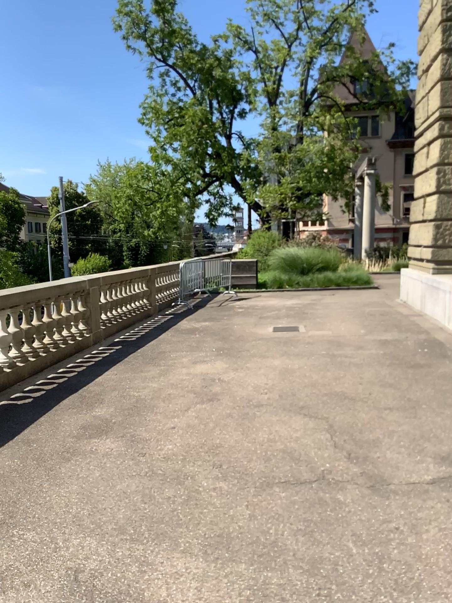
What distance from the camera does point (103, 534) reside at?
2.69m

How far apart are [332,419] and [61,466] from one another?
7.07 feet

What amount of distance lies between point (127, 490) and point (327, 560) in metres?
1.37

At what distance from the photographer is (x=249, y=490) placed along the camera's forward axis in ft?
10.1

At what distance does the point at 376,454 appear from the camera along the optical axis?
11.5 ft

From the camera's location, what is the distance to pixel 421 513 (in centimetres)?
272

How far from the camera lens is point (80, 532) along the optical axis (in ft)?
8.95

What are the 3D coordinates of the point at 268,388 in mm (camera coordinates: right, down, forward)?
(433, 936, 4992)

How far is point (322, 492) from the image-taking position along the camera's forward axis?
3021 millimetres

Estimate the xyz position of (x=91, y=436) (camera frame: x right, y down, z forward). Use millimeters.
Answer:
(-1101, 1164, 4133)

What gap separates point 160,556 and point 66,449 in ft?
5.47

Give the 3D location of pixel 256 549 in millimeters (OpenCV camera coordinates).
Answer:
(157, 1259, 2480)

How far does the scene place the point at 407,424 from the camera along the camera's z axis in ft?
13.2

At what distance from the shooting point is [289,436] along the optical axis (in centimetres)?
388

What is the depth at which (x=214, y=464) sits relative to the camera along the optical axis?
3461mm
